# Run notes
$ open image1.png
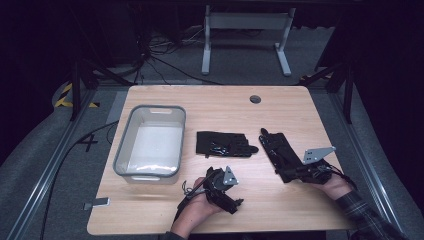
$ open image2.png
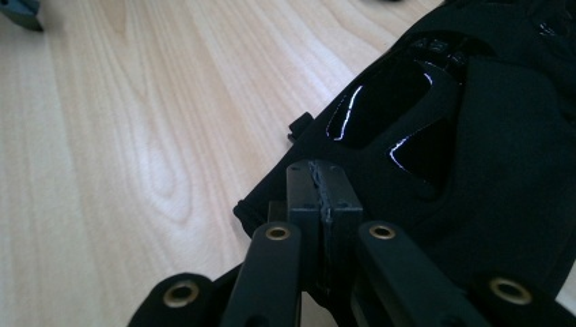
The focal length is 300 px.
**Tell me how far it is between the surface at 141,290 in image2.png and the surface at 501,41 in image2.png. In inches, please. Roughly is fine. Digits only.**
7

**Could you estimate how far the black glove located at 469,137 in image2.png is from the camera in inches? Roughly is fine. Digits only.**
4

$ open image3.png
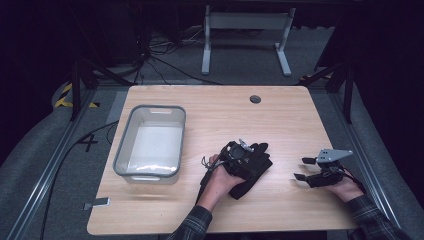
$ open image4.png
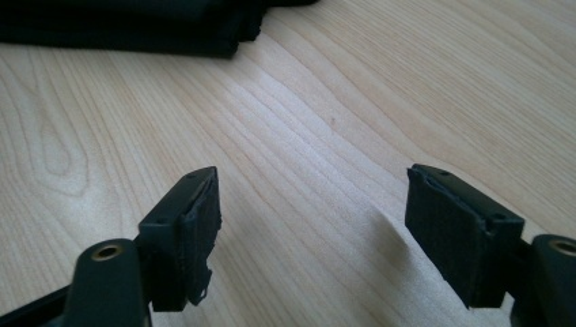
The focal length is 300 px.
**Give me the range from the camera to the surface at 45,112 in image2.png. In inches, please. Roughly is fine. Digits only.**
6

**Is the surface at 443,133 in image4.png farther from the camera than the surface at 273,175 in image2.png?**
Yes

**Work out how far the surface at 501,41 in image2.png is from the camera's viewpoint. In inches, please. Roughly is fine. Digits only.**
6

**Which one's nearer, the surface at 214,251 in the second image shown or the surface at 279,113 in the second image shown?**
surface at 214,251 in the second image shown

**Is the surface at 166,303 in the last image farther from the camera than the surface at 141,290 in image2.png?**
No

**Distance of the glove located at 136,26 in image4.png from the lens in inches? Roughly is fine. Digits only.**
6

